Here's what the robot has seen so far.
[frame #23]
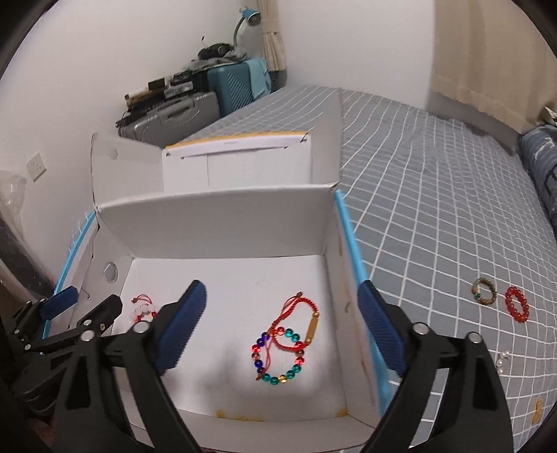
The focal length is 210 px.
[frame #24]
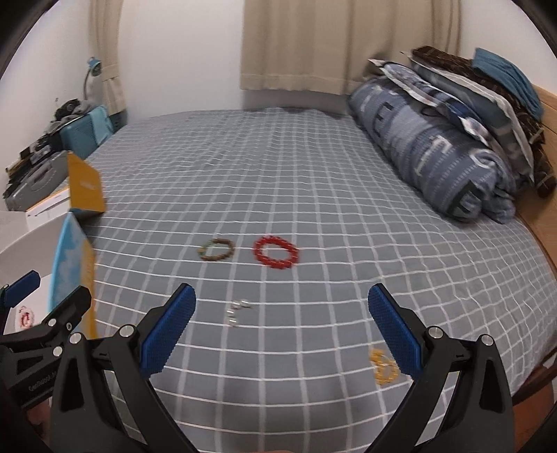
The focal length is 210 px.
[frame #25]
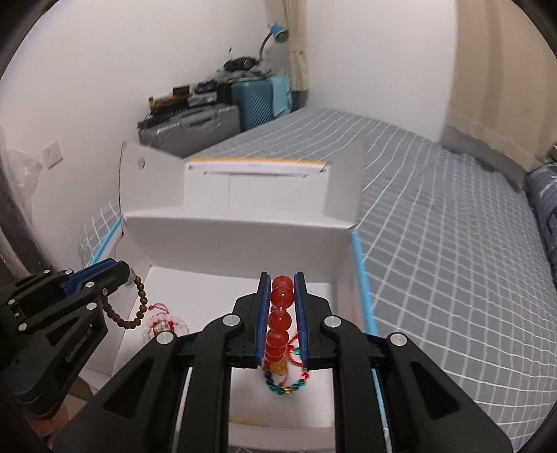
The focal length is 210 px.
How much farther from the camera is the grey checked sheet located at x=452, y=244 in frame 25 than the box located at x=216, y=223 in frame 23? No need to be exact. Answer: 15 cm
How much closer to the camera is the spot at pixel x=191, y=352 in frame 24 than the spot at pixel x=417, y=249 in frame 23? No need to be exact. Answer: 8 cm
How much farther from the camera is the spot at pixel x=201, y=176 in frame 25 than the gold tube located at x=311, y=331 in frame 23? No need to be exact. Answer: 24 cm
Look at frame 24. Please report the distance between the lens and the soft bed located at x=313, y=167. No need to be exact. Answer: approx. 66 cm
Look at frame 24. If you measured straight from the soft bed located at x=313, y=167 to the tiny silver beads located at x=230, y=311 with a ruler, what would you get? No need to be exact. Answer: approx. 52 cm
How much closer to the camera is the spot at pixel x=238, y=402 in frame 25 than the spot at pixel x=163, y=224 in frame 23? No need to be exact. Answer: 6 cm
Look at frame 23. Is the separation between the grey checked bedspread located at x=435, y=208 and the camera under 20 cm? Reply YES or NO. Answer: NO
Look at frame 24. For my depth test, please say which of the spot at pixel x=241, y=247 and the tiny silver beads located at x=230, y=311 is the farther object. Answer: the spot at pixel x=241, y=247
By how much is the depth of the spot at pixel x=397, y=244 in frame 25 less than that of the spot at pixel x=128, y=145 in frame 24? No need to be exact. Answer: 41 cm
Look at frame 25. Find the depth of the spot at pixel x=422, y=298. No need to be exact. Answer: approx. 30 cm
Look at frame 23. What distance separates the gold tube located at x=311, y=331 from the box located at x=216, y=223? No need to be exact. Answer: approx. 17 cm
